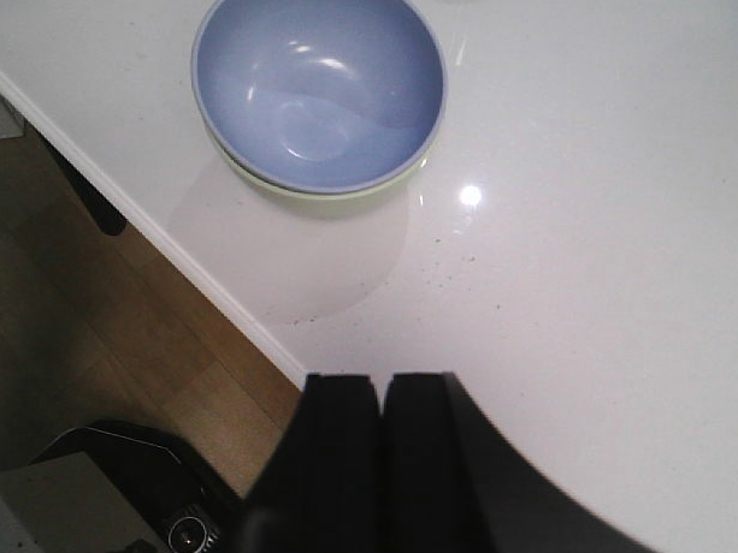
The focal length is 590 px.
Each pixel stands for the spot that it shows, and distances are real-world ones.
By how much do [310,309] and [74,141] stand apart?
0.188m

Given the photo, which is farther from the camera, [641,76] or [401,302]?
[641,76]

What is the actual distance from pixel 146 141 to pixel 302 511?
34.9 centimetres

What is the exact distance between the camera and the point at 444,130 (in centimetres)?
39.3

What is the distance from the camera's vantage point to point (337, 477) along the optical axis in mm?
81

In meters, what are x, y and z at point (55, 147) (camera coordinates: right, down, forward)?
(-0.198, -0.082, 0.377)

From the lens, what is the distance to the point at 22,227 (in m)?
1.234

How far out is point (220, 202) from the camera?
14.25 inches

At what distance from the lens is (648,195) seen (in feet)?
1.250

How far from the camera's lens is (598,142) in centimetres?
39.6

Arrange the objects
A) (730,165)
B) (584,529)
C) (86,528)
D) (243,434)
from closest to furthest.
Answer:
(584,529)
(730,165)
(86,528)
(243,434)

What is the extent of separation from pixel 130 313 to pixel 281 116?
928 mm

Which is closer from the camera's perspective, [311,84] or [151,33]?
[311,84]

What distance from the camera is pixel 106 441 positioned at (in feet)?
3.066

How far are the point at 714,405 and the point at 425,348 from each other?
16.0cm

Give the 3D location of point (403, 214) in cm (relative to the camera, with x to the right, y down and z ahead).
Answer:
(2.2, -3.8, 36.5)

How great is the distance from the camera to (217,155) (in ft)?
1.232

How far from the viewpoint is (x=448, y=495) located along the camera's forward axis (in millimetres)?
82

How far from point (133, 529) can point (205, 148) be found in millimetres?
605

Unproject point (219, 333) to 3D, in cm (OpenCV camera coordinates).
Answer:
(-29.2, 11.2, 116.8)

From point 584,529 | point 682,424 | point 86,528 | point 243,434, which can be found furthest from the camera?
point 243,434

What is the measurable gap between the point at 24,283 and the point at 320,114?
105.2 centimetres
